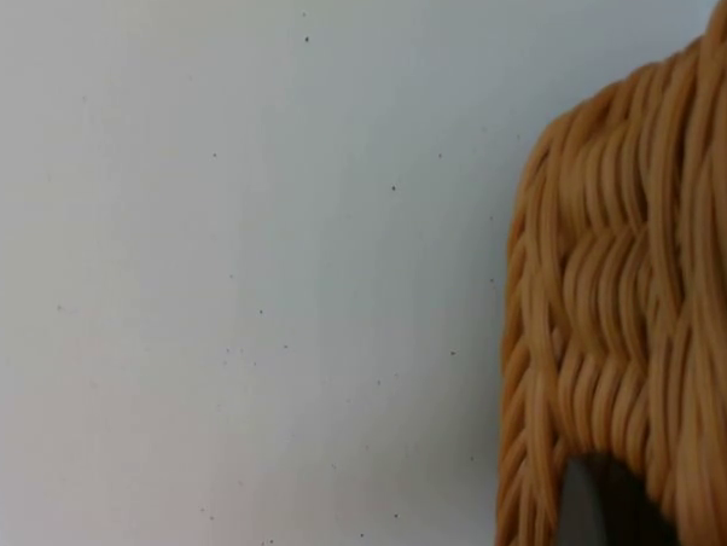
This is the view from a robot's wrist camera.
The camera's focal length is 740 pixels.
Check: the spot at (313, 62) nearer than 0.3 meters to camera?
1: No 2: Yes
2: Yes
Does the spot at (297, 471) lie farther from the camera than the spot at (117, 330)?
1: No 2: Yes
2: Yes
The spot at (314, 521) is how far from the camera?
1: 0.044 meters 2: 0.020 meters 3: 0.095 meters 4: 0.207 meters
4: 0.207 meters
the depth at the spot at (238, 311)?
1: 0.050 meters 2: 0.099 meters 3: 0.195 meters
3: 0.195 meters
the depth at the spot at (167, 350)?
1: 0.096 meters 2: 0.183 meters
2: 0.183 meters
